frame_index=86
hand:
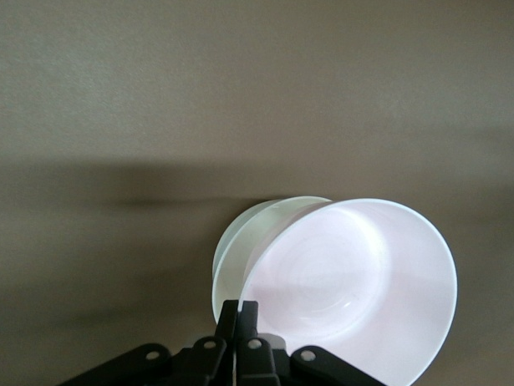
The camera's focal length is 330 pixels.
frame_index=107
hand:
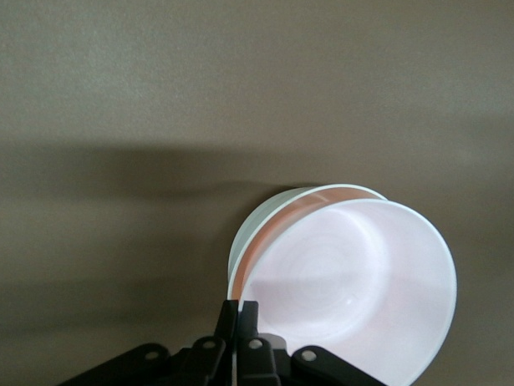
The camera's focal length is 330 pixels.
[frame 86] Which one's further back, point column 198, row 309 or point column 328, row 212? Point column 198, row 309 is the more distant one.
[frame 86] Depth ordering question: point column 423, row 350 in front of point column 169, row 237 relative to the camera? yes
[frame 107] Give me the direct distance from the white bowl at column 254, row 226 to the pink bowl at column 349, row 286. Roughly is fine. 8 centimeters or so.
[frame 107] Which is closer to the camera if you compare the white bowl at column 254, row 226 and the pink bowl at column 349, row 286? Should be the white bowl.
